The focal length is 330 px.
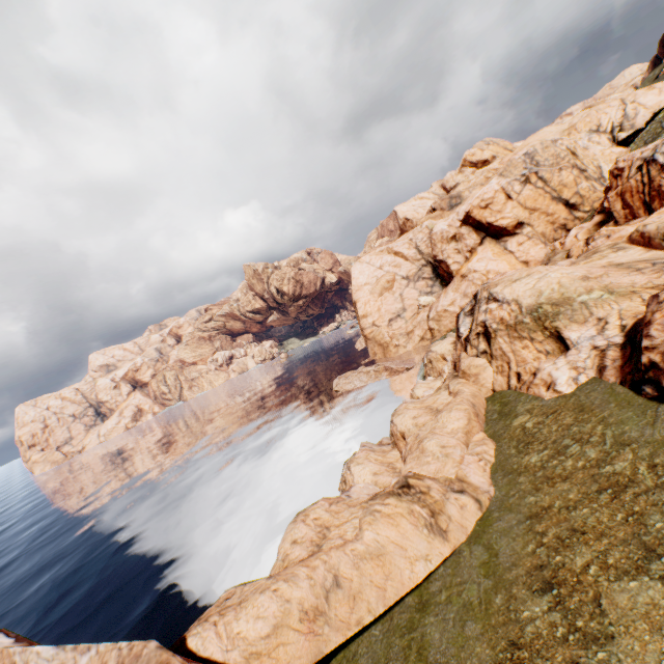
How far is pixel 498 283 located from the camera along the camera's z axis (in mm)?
25812

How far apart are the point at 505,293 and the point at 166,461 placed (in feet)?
193

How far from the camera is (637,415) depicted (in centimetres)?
1388

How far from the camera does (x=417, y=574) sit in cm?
1312

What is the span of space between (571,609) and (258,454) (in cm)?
3564

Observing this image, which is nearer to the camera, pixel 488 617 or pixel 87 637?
pixel 488 617

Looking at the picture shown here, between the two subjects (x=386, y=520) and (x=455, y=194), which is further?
(x=455, y=194)

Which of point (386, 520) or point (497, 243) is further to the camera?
point (497, 243)

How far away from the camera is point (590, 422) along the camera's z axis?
50.3ft

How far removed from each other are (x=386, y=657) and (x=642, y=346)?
52.4ft

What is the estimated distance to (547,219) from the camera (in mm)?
53094

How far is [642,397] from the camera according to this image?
1441cm

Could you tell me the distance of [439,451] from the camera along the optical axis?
18.3 metres

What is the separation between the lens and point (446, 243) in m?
60.2

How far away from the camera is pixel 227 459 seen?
146 feet

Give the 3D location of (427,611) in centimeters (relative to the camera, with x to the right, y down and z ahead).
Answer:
(359, 1045, 1241)

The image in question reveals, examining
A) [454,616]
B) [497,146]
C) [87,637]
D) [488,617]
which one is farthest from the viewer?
[497,146]

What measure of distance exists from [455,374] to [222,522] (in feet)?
77.7

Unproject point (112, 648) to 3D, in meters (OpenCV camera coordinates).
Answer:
(-7.09, 10.24, 10.73)

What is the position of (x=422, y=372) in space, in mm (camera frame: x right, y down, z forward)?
(11664, 5265, 42656)

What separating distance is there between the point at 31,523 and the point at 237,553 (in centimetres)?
5836

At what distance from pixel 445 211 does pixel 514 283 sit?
5056cm

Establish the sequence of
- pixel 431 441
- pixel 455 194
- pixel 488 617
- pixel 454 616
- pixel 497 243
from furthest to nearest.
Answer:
1. pixel 455 194
2. pixel 497 243
3. pixel 431 441
4. pixel 454 616
5. pixel 488 617
